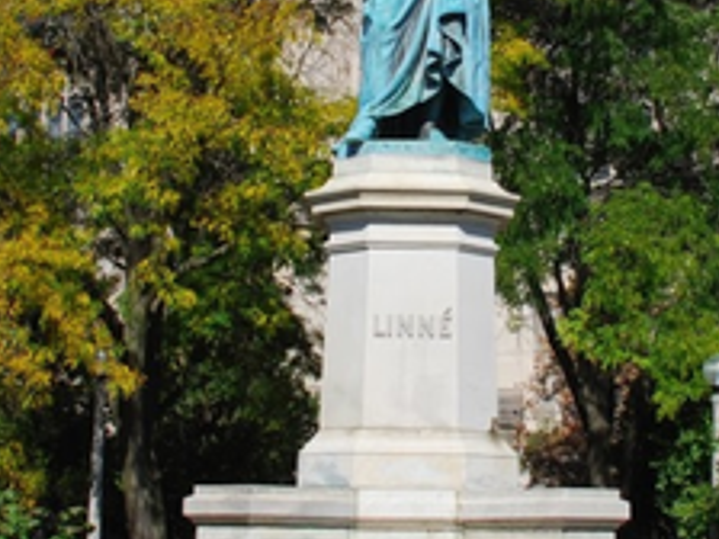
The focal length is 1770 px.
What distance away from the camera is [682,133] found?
23.7m

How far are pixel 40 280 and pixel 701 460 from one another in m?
9.24

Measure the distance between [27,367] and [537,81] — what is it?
8.97 m

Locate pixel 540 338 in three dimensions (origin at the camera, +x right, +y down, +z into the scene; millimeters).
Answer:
(3962, 1499, 38777)

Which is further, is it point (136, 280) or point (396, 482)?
point (136, 280)

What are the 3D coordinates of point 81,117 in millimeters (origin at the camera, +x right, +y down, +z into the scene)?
(-3845, -2117, 24621)

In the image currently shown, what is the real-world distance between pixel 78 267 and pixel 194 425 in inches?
520

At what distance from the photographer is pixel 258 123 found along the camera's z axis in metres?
21.3

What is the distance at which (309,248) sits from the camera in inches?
954

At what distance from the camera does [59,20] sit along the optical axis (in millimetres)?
22493

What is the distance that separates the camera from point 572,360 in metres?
26.8

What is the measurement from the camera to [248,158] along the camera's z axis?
71.0ft

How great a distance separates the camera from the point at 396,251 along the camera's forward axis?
11347mm

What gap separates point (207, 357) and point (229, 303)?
845 centimetres

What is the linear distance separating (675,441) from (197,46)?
10.5 meters

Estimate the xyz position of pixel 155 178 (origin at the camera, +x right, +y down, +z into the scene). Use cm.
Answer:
(-244, -110, 2131)

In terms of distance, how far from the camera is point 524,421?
38.7m

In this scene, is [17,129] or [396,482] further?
[17,129]

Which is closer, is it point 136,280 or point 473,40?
point 473,40

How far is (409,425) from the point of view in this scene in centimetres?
1115

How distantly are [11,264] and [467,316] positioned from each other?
10.2m
